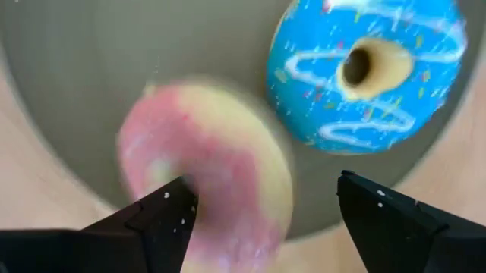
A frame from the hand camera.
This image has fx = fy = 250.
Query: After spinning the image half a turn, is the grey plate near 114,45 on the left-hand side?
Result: no
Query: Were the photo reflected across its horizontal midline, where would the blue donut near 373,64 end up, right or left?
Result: right
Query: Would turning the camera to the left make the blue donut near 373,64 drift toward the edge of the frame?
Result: yes
